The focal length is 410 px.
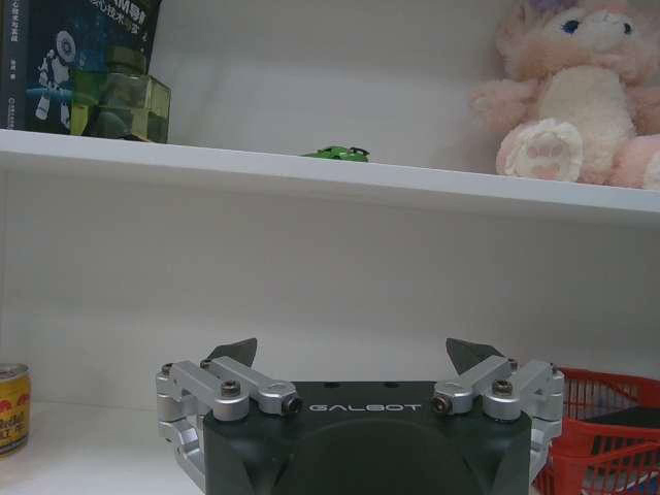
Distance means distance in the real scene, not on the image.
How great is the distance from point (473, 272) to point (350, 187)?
29.2cm

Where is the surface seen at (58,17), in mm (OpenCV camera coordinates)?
(-275, -239, 410)

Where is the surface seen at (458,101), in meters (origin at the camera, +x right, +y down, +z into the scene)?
(0.178, -0.211, 0.565)

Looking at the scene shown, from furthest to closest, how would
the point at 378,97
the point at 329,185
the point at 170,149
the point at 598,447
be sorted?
1. the point at 378,97
2. the point at 598,447
3. the point at 329,185
4. the point at 170,149

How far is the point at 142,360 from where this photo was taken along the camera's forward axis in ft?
1.923

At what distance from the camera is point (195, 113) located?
565 millimetres

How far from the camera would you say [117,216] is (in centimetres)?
57.1

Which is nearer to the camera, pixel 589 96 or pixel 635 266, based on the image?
pixel 589 96

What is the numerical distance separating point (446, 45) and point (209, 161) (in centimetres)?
40.4

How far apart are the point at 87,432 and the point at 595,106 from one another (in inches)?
28.19

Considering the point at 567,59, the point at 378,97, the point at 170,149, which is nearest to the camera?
the point at 170,149

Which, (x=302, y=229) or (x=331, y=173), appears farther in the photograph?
(x=302, y=229)

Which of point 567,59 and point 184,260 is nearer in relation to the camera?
point 567,59

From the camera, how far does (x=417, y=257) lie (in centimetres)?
57.6

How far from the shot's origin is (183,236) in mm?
573

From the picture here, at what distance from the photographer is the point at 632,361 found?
593mm

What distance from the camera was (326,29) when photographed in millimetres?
558

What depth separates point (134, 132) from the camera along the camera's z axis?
44.5cm

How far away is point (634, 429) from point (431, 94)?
0.459 meters

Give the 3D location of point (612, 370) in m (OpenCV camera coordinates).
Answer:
(0.415, 0.173, 0.594)

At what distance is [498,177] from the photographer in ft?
1.094

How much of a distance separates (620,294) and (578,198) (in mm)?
345

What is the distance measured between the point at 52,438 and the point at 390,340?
45.0 cm
